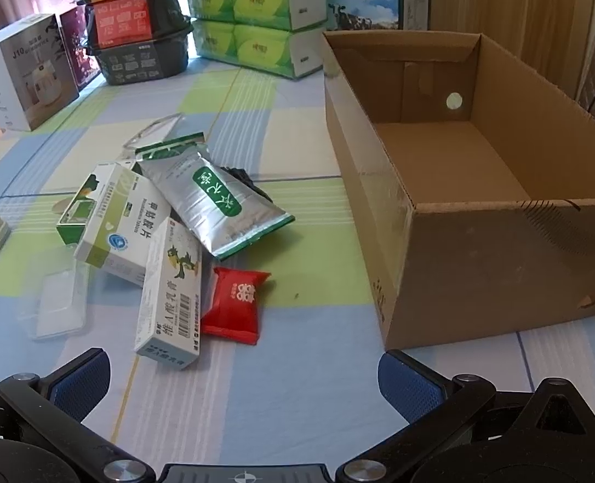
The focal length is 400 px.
Which is the closer of the two, the empty cardboard box at pixel (491, 258) or the point at (89, 39)? Format: JSON
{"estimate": "empty cardboard box at pixel (491, 258)"}
Length of the straight line joining the empty cardboard box at pixel (491, 258) and the point at (441, 395) (inches)? Format: JSON
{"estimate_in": 6.2}
Find the depth of the point at (84, 296). Use inches. Format: JSON
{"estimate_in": 12.9}
How much distance separates the camera from the point at (12, 169) (inches)? Format: JSON
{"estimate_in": 19.9}
From the point at (12, 169), how far is the point at (89, 39) (inches)? Format: JSON
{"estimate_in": 11.4}
distance camera the point at (441, 395)
Use inches. Format: JSON
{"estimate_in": 3.6}
If I'm looking through this camera, how far away is the point at (405, 343) (inches)? Format: JSON
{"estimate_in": 10.9}
